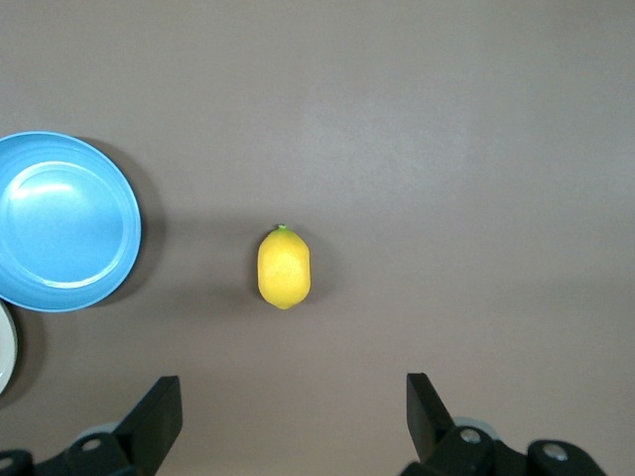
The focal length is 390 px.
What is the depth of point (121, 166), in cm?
43.4
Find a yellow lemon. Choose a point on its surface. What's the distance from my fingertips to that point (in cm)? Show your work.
Where the fingertips would meet: pixel (294, 379), depth ≈ 16.4 cm
Yellow lemon: pixel (283, 269), depth ≈ 40.4 cm
Forward = object depth - fingertip depth = 40.4 - 16.4 = 24.0 cm
Right of the fingertips ≈ -2.7 cm
Down from the fingertips ≈ -2.9 cm
Straight-line distance = √(forward² + right² + down²) = √(24.0² + (-2.7)² + (-2.9)²) = 24.3 cm
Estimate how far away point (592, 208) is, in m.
0.47
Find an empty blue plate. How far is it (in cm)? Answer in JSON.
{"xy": [64, 222], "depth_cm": 43.1}
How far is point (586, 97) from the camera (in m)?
0.45
